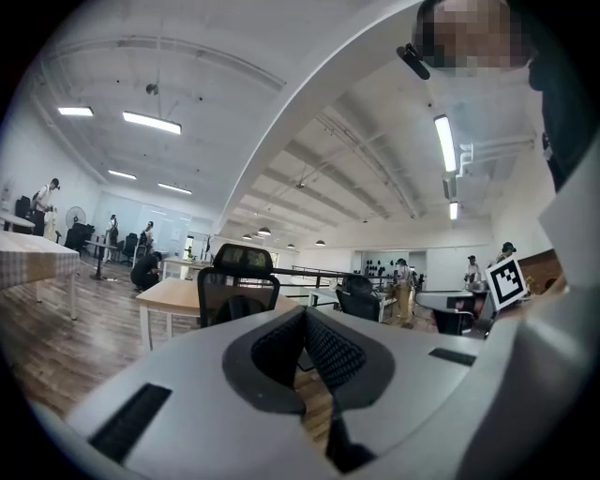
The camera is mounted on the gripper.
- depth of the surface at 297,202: 600 cm
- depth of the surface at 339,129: 200 cm
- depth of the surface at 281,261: 744 cm
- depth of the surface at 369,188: 411 cm
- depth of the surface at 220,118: 209 cm
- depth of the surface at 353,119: 183 cm
